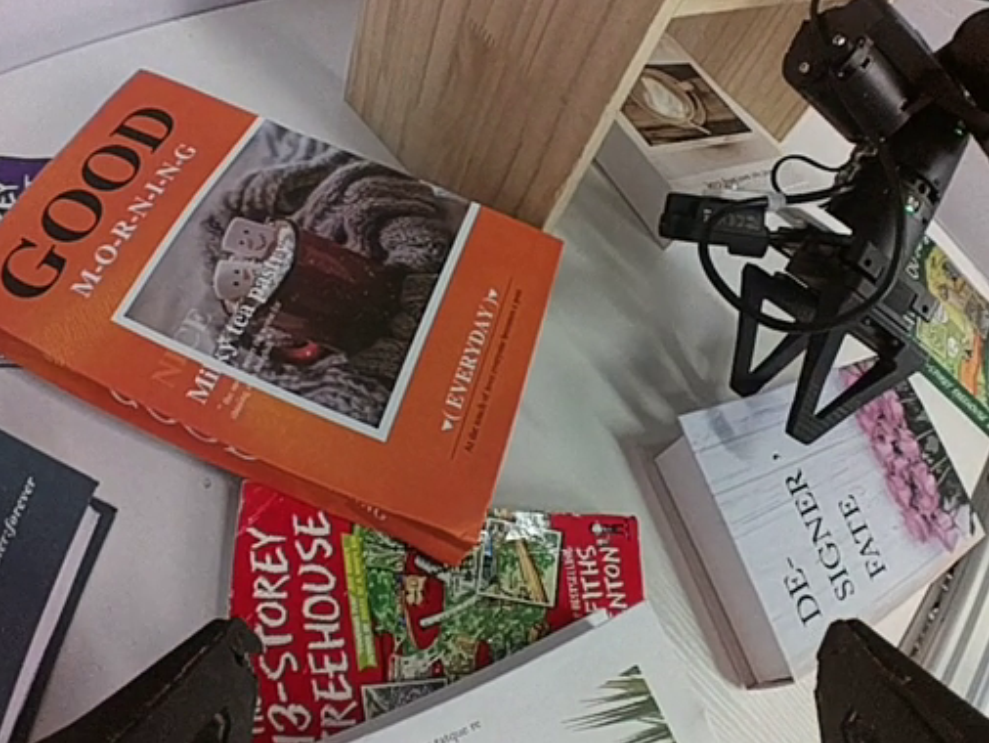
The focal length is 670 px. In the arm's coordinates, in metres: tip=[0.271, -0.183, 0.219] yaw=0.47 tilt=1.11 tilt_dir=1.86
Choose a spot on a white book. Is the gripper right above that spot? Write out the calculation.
White book: at (804, 536)
Where the gripper would land: (386, 710)
Error right in the image ~ 0.215 m
Error up in the image ~ 0.092 m
Image right, in the arm's axes = (cos(yaw), sin(yaw)) = (cos(0.47), sin(0.47)) = (0.892, 0.453)
Image up, in the arm's axes = (-sin(yaw), cos(yaw)) = (-0.453, 0.892)
Move = error right * image right + error up * image up = 0.215 * (0.892, 0.453) + 0.092 * (-0.453, 0.892) = (0.150, 0.179) m
Goal = tip + move = (0.271, -0.183) + (0.150, 0.179) = (0.421, -0.004) m
Distance to move = sqrt(0.150**2 + 0.179**2) = 0.234 m
Lined up (within 0.02 m)? 0.234 >= 0.02, so no
